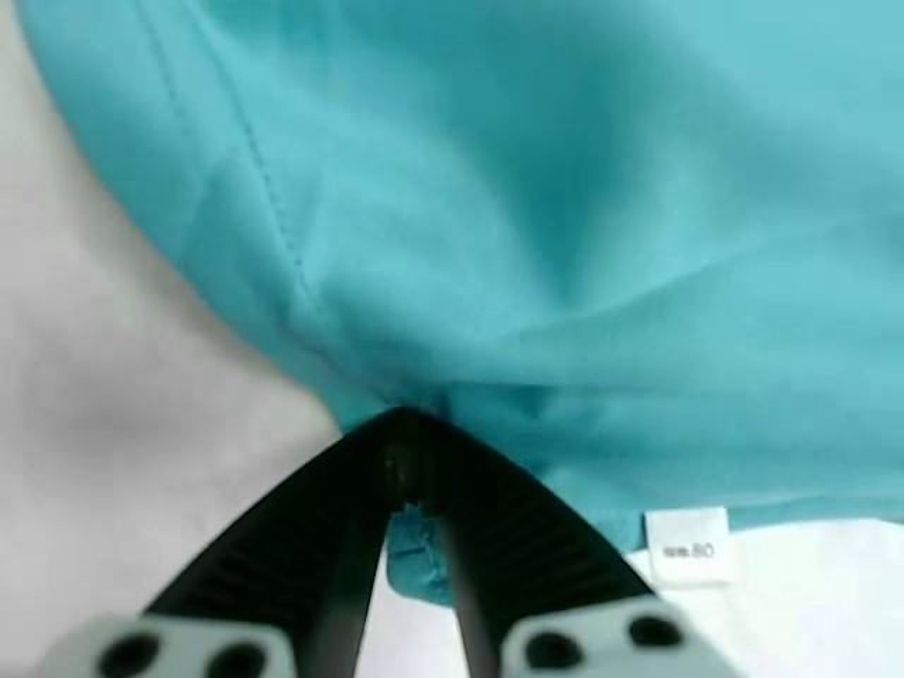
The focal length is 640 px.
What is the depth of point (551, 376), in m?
0.126
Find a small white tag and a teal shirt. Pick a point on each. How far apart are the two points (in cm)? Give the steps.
Small white tag: pixel (687, 545), depth ≈ 13.7 cm
Teal shirt: pixel (565, 212), depth ≈ 12.0 cm
Difference in the image plane ≈ 7.4 cm
Depth difference = 13.7 - 12.0 = 1.7 cm
Straight-line distance = √(difference in the image plane² + depth difference²) = √(7.4² + 1.7²) = 7.6 cm
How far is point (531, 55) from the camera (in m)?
0.111
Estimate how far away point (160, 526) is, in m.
0.138
